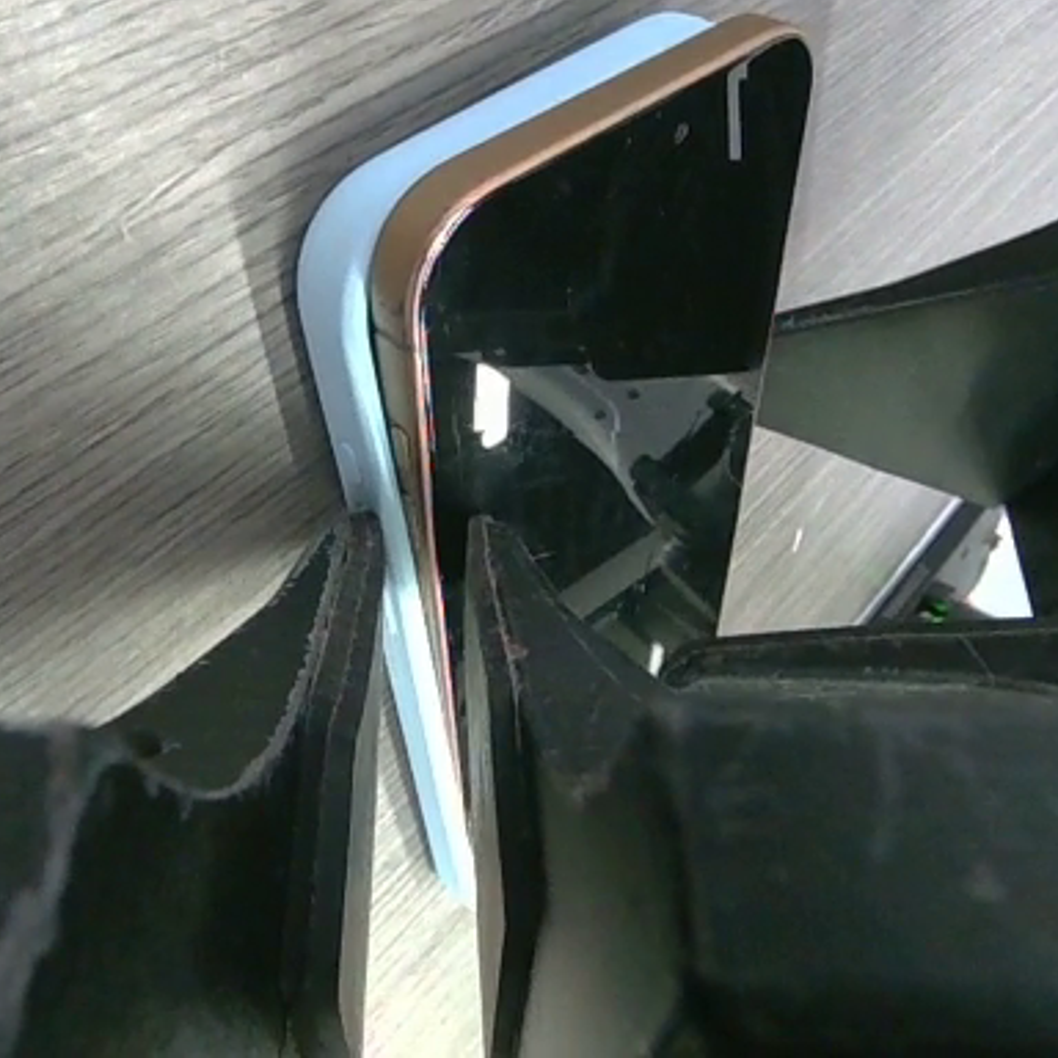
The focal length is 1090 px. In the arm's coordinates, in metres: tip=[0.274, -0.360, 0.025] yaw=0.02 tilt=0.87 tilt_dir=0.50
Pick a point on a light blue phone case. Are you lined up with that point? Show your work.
Light blue phone case: pixel (340, 243)
Where the gripper would land if it went straight down: (419, 535)
Offset right in the image ≈ -0.009 m
Offset up in the image ≈ 0.044 m
Image right, in the arm's axes = (cos(yaw), sin(yaw)) = (cos(0.02), sin(0.02)) = (1.000, 0.020)
Image up, in the arm's axes = (-sin(yaw), cos(yaw)) = (-0.020, 1.000)
Move = offset right * image right + offset up * image up = -0.009 * (1.000, 0.020) + 0.044 * (-0.020, 1.000) = (-0.010, 0.044) m
Target = tip + move = (0.274, -0.360) + (-0.010, 0.044) = (0.264, -0.316) m
Length of the move = sqrt((-0.010)^2 + 0.044^2) = 0.045 m
Lined up (within 0.02 m)? 0.045 >= 0.02, so no
